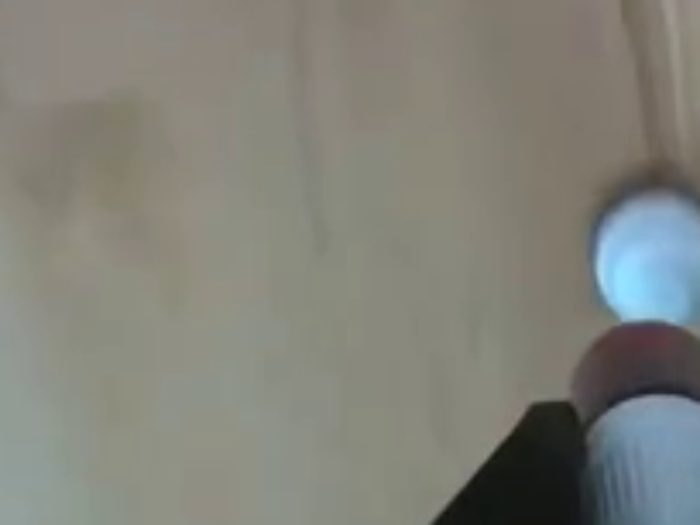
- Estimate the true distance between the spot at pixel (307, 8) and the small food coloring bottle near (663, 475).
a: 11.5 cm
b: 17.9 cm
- a
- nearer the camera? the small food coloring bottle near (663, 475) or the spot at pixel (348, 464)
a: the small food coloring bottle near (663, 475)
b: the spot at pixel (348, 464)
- a
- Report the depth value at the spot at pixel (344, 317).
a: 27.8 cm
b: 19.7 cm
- b
